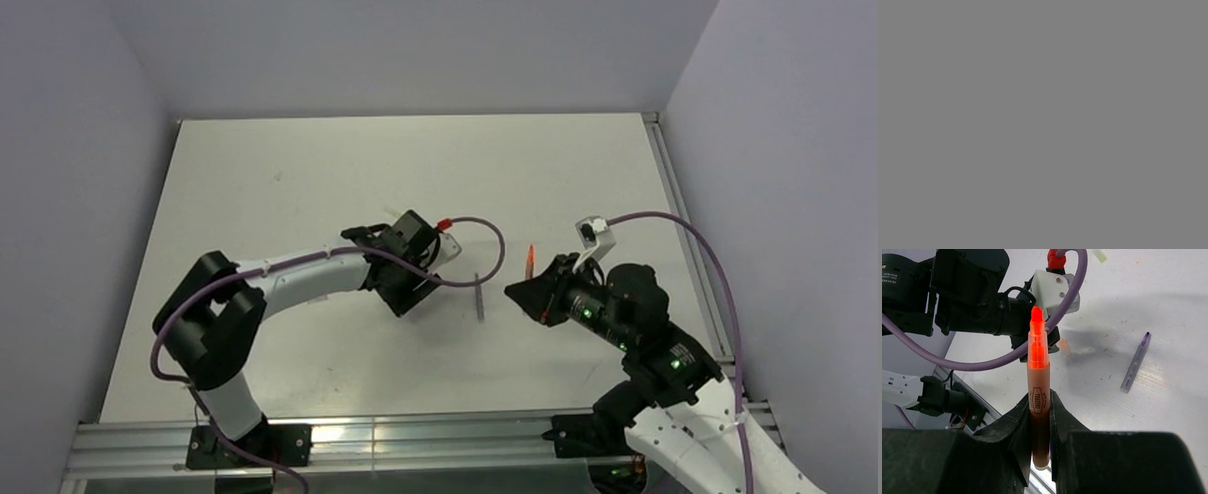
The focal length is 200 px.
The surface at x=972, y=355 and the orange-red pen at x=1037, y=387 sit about 23.7 inches from each other.
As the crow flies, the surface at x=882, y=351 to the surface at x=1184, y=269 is 32.7 inches.
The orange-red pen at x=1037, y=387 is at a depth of 3.7 inches.
